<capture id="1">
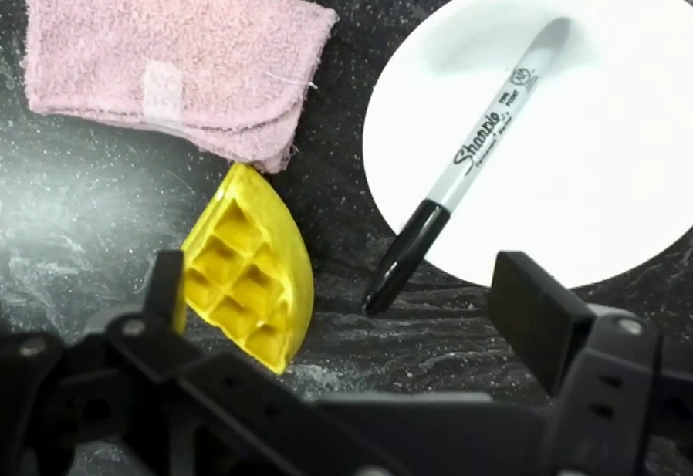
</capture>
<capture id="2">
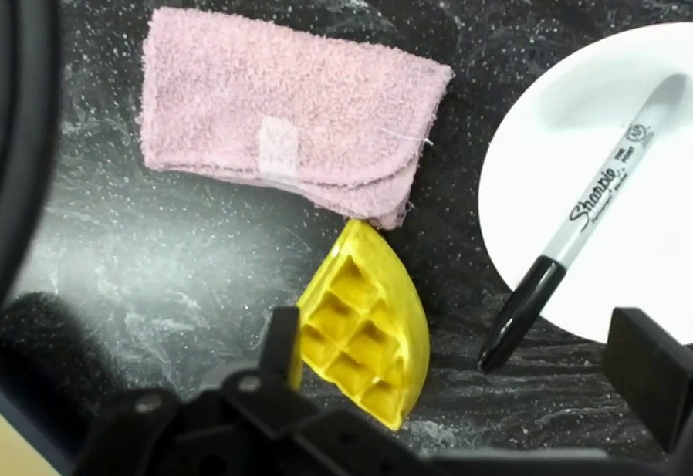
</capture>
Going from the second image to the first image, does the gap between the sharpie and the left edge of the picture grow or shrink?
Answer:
shrink
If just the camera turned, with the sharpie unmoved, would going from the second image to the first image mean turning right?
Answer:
yes
